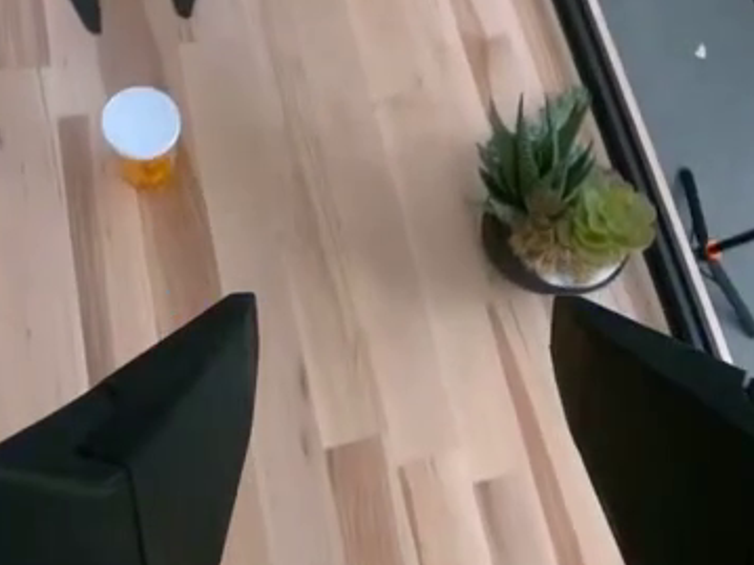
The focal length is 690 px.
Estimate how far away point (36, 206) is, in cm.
43.9
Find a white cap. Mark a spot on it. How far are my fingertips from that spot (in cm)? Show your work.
Where the fingertips would meet: pixel (416, 319), depth ≈ 10.9 cm
White cap: pixel (139, 118), depth ≈ 40.4 cm
Forward = object depth - fingertip depth = 40.4 - 10.9 = 29.5 cm
Right of the fingertips ≈ -13.5 cm
Down from the fingertips ≈ -6.8 cm
Distance = √(forward² + right² + down²) = √(29.5² + (-13.5)² + (-6.8)²) = 33.1 cm
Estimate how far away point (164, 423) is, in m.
0.067
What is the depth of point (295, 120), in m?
0.499
